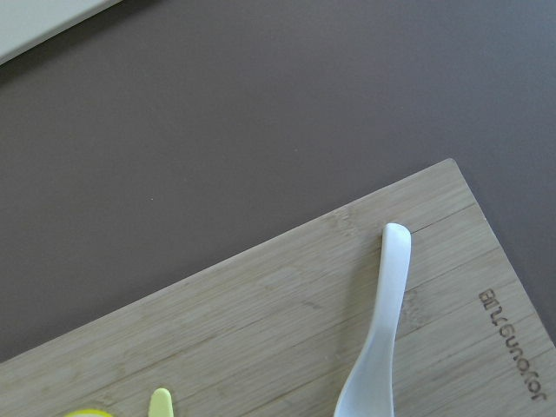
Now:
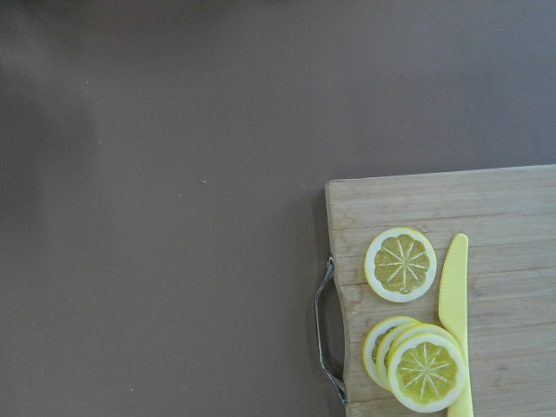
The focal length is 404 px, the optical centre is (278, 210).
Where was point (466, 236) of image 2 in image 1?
[166, 391]
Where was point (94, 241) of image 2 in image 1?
out of view
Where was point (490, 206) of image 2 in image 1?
[192, 333]
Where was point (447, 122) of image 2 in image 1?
[125, 233]
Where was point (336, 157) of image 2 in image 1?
out of view
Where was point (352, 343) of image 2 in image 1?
out of view
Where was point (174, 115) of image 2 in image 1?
out of view
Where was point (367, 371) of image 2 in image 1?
out of view
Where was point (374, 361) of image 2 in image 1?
out of view
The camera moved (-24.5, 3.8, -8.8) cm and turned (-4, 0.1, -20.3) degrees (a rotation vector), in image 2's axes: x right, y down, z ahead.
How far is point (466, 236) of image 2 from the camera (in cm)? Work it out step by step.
In image 1: (166, 391)
Lens distortion: small
Corrected for the turn = (166, 391) rotated by (4, -0.1, 20.3) degrees = (118, 310)
Shift in x = 118 − 466 = -348 px
Pixels from centre = 118 − 278 = -160 px
Depth = (focal length × move right − pixels from centre × move ahead) ÷ shift = (404 × (-24.5) − (-160) × (-8.8)) ÷ (-348) = (-9898 − 1408) ÷ (-348) = -11306 ÷ (-348) = 32.5 cm
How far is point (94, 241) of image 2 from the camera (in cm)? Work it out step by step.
In image 1: out of view, so can't triangulate
Estimated depth ≈ 32.4 cm
